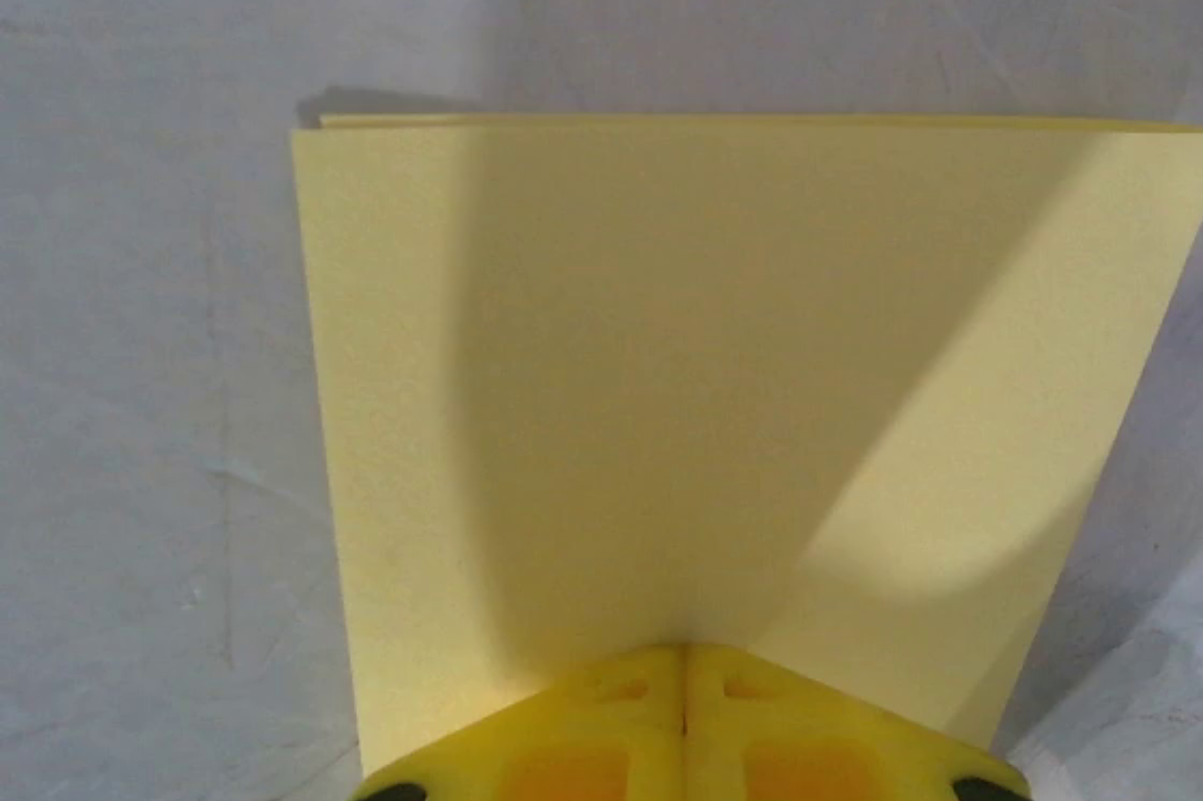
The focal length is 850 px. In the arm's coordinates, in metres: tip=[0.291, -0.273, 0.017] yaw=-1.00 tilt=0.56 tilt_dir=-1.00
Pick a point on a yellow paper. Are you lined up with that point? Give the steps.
Yellow paper: pixel (770, 389)
Going straight down, the gripper lands at: (676, 684)
Gap right in the image ≈ 0.008 m
Gap up in the image ≈ 0.036 m
Image right, in the arm's axes = (cos(yaw), sin(yaw)) = (cos(-1.00), sin(-1.00)) = (0.540, -0.841)
Image up, in the arm's axes = (-sin(yaw), cos(yaw)) = (0.841, 0.540)
Move = gap right * image right + gap up * image up = 0.008 * (0.540, -0.841) + 0.036 * (0.841, 0.540) = (0.035, 0.013) m
Target = tip + move = (0.291, -0.273) + (0.035, 0.013) = (0.326, -0.260) m
Length of the move = sqrt(0.035^2 + 0.013^2) = 0.037 m
Lined up (within 0.02 m)? 0.037 >= 0.02, so no
